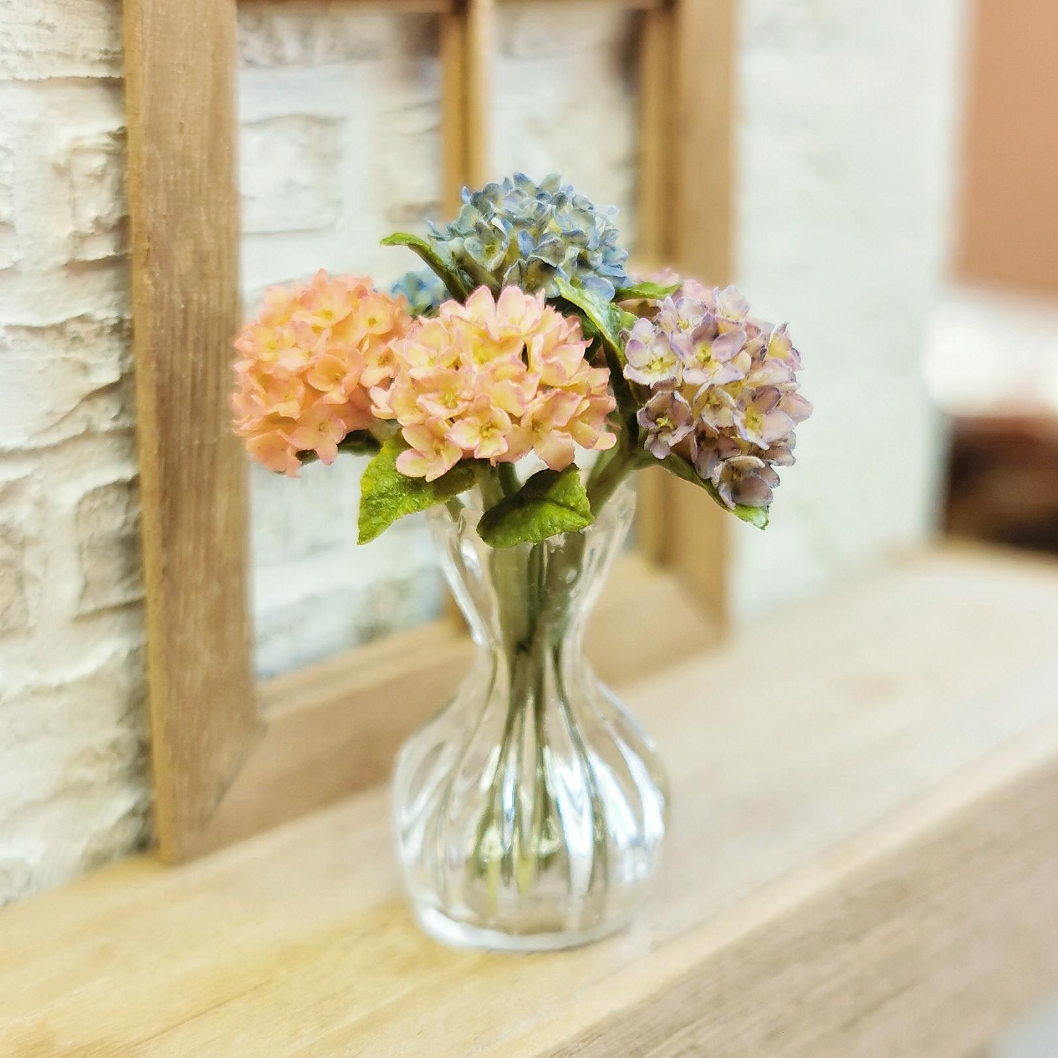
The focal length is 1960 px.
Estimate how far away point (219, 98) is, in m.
0.123
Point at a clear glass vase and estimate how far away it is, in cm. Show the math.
Position in the image: (530, 755)
Opposite edges: (524, 949), (533, 546)
Apparent size = sqrt((533 - 524)^2 + (949 - 546)^2) = 403 px
Physical size: about 2.5 cm
Depth = focal length * physical size / apparent size = 1960 * 2.5 / 403 = 12.2 cm
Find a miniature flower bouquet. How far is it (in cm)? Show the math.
Position in the image: (524, 518)
Opposite edges: (513, 180), (540, 947)
Apparent size = sqrt((540 - 513)^2 + (947 - 180)^2) = 767 px
Physical size: about 4.4 cm
Depth = focal length * physical size / apparent size = 1960 * 4.4 / 767 = 11.2 cm
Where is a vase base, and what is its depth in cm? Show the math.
Position in the image: (508, 940)
Opposite edges: (419, 925), (626, 925)
Apparent size = 626 - 419 = 207 px
Physical size: about 1.3 cm
Depth = focal length * physical size / apparent size = 1960 * 1.3 / 207 = 12.3 cm
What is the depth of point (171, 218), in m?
0.122
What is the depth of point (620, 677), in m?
0.162
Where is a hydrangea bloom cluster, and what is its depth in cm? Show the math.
Position in the image: (494, 386)
Opposite edges: (371, 392), (609, 378)
Apparent size = sqrt((609 - 371)^2 + (392 - 378)^2) = 238 px
Physical size: about 1.3 cm
Depth = focal length * physical size / apparent size = 1960 * 1.3 / 238 = 10.7 cm
